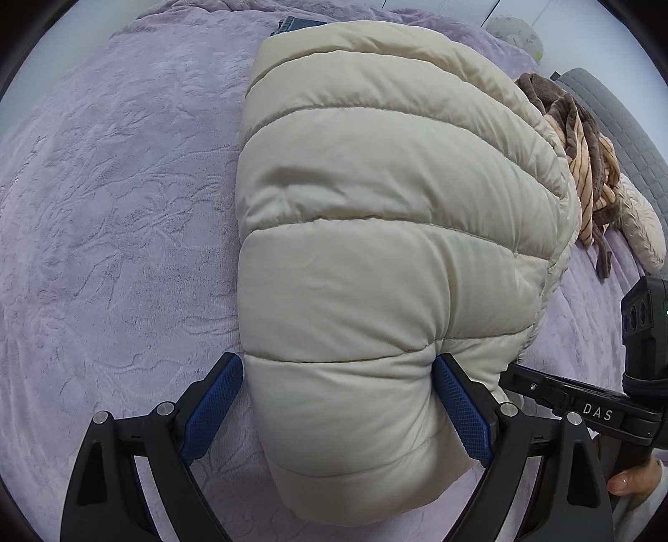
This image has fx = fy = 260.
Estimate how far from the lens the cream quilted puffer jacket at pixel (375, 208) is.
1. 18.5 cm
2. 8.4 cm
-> 2.
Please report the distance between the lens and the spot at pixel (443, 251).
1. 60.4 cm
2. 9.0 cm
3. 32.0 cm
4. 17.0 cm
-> 2.
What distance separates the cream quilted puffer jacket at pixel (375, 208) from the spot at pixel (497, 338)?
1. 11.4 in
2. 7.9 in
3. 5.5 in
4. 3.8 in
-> 4.
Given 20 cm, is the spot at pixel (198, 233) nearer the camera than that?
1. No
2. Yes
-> 2.
